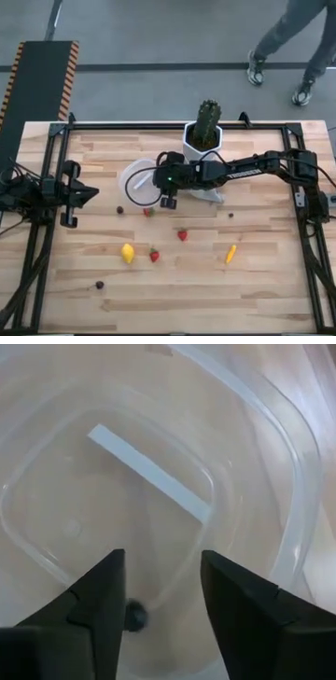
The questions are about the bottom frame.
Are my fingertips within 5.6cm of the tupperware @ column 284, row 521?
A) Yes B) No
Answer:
B
